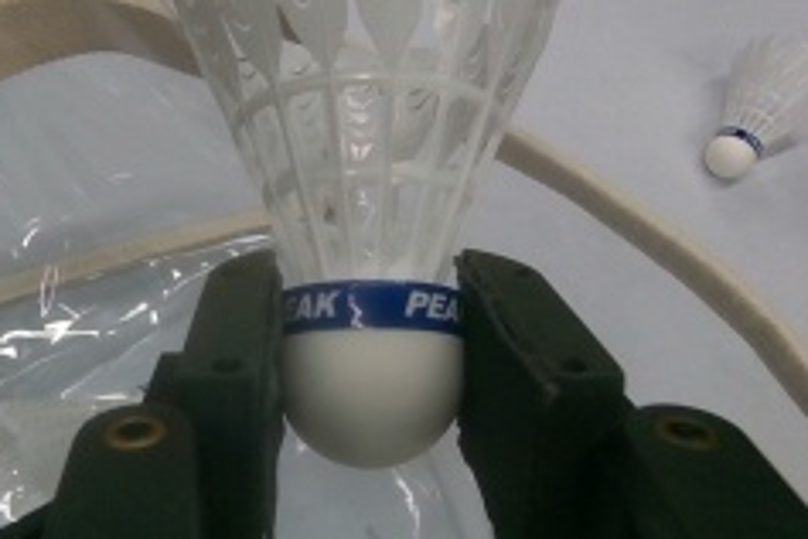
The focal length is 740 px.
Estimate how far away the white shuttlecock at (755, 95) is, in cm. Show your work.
Actual size ~ 4.9 cm
Edge pixels: (734, 68), (787, 136)
Size in pixels = sqrt((787 - 734)**2 + (136 - 68)**2) = 86 px
Distance = focal length * actual size / size in pixels = 740 * 4.9 / 86 = 42.2 cm
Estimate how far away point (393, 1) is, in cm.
8.6
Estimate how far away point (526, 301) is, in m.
0.091
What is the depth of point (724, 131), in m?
0.423
